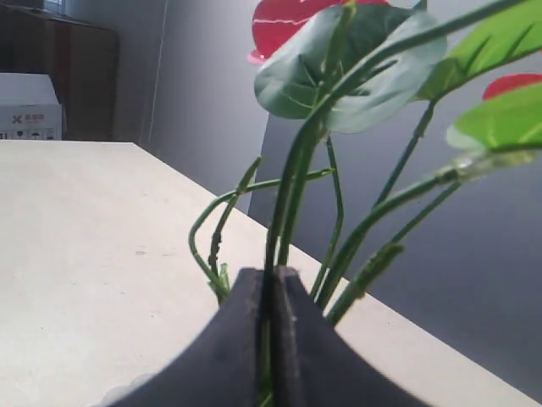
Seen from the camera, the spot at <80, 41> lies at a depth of 1.632 metres.
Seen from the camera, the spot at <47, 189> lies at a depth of 0.567 metres.
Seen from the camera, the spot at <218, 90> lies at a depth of 1.253 metres.
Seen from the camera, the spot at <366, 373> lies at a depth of 0.068 metres.
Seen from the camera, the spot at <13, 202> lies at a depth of 0.511 metres.
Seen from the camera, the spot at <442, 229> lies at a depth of 0.696 metres.
